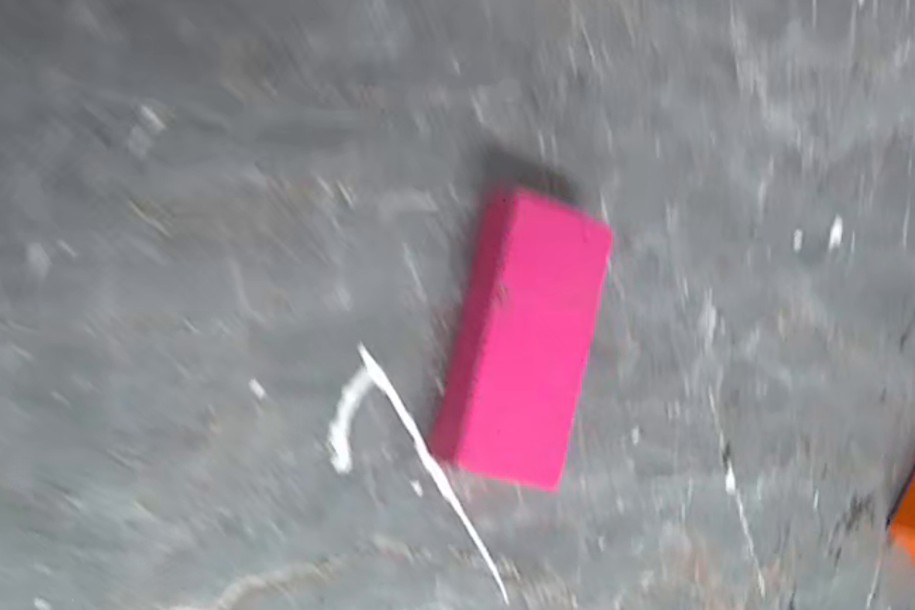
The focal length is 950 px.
approx. length of the magenta block @ (506, 421) = 6.1 centimetres
the magenta block @ (506, 421) width, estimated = 3.1 centimetres
